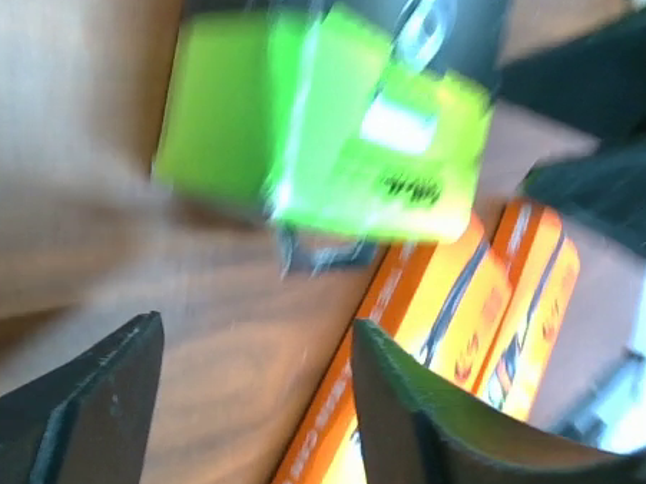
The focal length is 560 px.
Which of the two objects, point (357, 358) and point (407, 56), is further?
point (407, 56)

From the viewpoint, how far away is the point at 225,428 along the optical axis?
0.208m

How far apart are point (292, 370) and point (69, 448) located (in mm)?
155

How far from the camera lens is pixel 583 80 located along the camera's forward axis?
22.7 centimetres

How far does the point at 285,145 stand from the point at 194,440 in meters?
0.121

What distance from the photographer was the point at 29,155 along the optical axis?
0.134m

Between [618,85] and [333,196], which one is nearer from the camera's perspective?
[333,196]

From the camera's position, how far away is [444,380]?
0.102 metres

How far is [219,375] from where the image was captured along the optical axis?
0.655ft

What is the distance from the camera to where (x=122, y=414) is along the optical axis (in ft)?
0.350

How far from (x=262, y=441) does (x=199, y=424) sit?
0.126 feet

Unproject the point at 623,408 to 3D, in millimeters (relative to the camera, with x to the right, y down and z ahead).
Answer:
(404, 225, 777)

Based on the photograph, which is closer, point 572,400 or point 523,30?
point 523,30

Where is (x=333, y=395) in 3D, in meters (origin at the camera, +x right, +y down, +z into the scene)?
(0.004, 0.065, 0.237)

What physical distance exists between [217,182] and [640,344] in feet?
2.721

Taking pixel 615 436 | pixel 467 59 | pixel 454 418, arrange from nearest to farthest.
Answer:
pixel 454 418
pixel 467 59
pixel 615 436

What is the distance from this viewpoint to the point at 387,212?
0.165 meters

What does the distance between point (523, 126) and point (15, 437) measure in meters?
0.342

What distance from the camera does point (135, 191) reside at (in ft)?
0.520

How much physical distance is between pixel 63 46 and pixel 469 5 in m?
0.119

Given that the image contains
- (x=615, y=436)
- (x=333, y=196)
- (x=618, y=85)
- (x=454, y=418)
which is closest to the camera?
(x=454, y=418)

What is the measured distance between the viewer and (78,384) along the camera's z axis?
0.092 meters

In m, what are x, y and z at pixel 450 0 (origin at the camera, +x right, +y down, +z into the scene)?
(0.038, -0.072, 0.167)
